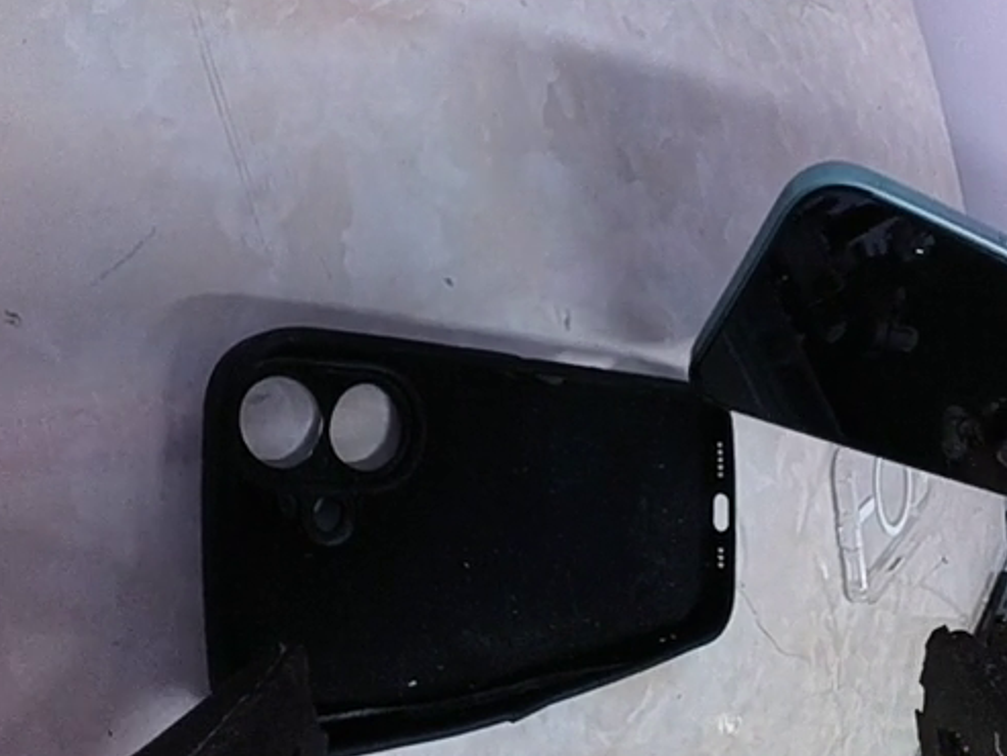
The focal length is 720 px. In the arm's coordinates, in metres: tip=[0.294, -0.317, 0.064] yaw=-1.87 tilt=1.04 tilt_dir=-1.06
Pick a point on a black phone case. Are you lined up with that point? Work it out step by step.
Black phone case: pixel (536, 552)
Where the gripper would land if lowered vertically: (400, 632)
Error right in the picture ≈ 0.036 m
Error up in the picture ≈ 0.014 m
Picture right, in the arm's axes = (cos(yaw), sin(yaw)) = (cos(-1.87), sin(-1.87)) = (-0.295, -0.956)
Picture up, in the arm's axes = (-sin(yaw), cos(yaw)) = (0.956, -0.295)
Move = error right * picture right + error up * picture up = 0.036 * (-0.295, -0.956) + 0.014 * (0.956, -0.295) = (0.003, -0.039) m
Target = tip + move = (0.294, -0.317) + (0.003, -0.039) = (0.297, -0.356) m
Length of the move = sqrt(0.003^2 + (-0.039)^2) = 0.039 m
Lined up (within 0.02 m)? 0.039 >= 0.02, so no
